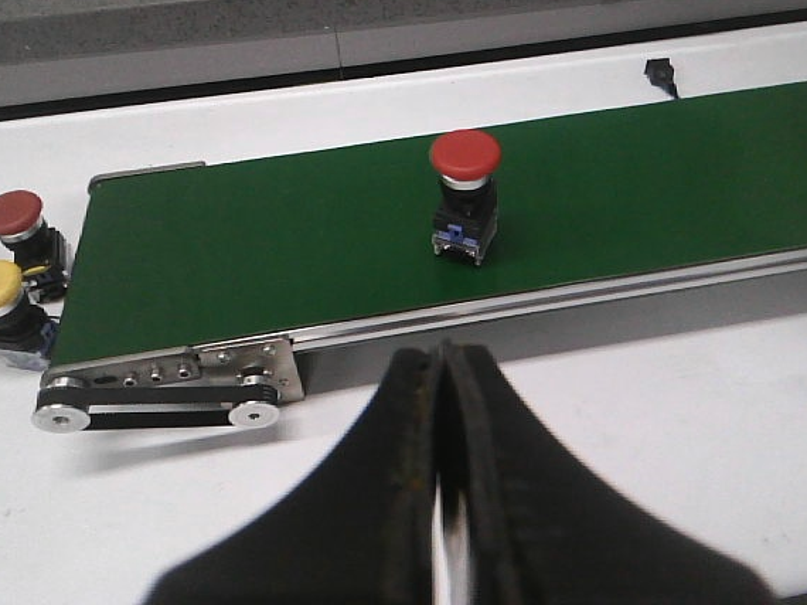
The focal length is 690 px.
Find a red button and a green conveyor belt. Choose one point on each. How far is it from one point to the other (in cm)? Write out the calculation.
Red button: pixel (462, 155), depth ≈ 35.5 cm
Green conveyor belt: pixel (302, 240), depth ≈ 42.9 cm
Difference across the image ≈ 10.6 cm
Depth difference = 42.9 − 35.5 = 7.4 cm
Total distance = √(difference across the image² + depth difference²) = √(10.6² + 7.4²) = 12.9 cm
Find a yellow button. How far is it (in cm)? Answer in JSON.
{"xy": [0, 272], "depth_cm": 41.4}
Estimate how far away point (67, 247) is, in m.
0.50
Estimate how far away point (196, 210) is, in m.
0.45
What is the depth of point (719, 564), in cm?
6.2
